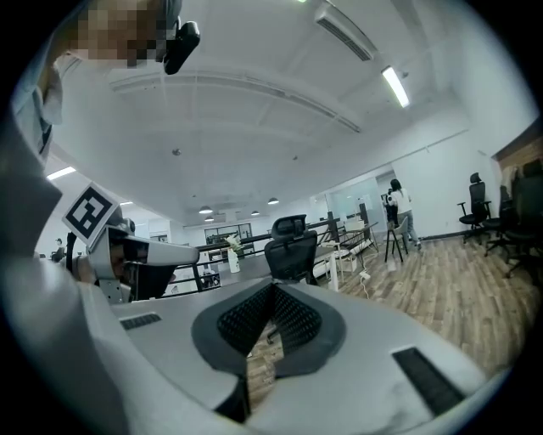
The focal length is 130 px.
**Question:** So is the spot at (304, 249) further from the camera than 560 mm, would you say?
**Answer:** yes

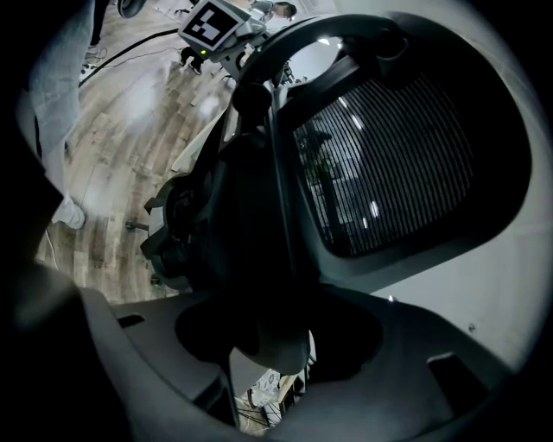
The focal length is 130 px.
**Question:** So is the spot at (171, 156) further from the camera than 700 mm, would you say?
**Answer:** yes

